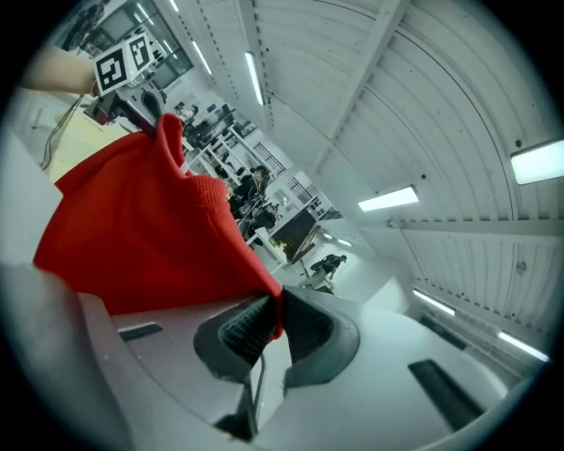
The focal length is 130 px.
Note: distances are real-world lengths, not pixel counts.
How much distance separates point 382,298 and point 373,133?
3.468 m

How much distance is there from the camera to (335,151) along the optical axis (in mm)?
2277

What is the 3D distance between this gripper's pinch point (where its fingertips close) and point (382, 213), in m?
3.029

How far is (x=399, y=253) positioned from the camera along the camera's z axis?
2526 mm

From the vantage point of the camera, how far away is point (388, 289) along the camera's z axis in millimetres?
2514

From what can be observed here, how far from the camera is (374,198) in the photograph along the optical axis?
168.4 cm

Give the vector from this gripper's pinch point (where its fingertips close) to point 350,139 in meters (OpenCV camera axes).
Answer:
(1.083, -1.349, 1.636)

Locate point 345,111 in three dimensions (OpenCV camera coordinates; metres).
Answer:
(0.794, -1.368, 1.256)

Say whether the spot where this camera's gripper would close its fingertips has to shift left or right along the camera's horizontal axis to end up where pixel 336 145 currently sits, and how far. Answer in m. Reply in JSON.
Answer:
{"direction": "right", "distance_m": 0.994}

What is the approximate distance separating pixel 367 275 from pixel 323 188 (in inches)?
109.47

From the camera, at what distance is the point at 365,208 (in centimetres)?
204.8

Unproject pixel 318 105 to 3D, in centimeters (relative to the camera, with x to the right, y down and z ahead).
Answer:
(58.7, -185.2, 165.4)

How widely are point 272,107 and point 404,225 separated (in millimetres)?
3765

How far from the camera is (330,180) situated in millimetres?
3219

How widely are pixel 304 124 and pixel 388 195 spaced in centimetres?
209.5

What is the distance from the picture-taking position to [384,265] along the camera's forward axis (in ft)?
9.832

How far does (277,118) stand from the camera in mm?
2903

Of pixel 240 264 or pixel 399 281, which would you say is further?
pixel 399 281

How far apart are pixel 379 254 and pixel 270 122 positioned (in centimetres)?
499.0

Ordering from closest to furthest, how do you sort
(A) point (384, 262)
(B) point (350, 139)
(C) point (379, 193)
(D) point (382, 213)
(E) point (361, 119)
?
1. (E) point (361, 119)
2. (B) point (350, 139)
3. (C) point (379, 193)
4. (D) point (382, 213)
5. (A) point (384, 262)

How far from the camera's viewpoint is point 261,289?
10.2cm

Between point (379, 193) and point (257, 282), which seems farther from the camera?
point (379, 193)

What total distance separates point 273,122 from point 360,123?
268.8 cm

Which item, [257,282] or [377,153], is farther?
[377,153]

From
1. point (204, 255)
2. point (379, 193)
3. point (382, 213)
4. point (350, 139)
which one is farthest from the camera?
point (382, 213)

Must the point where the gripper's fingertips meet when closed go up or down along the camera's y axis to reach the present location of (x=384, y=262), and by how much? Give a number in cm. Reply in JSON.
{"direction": "down", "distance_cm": 107.1}

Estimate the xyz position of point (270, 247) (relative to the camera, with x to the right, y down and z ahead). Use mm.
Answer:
(-209, 459, 2448)
